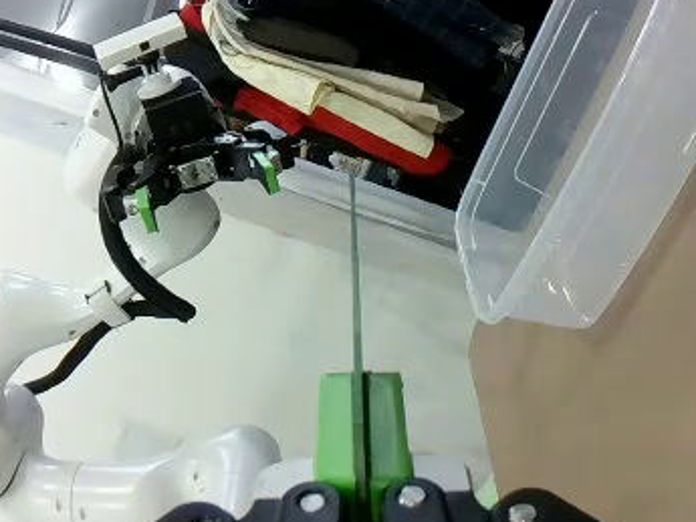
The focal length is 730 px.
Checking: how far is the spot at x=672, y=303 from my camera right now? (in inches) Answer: The spot at x=672, y=303 sits about 19.8 in away.
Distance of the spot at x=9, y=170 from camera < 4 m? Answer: yep
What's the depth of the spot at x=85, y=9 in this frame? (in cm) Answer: Close to 441.7 cm.
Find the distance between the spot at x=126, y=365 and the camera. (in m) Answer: About 2.091 m from the camera.
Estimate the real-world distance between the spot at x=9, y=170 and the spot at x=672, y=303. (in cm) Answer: About 174.4 cm, straight-line.
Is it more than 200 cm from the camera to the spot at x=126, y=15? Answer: yep
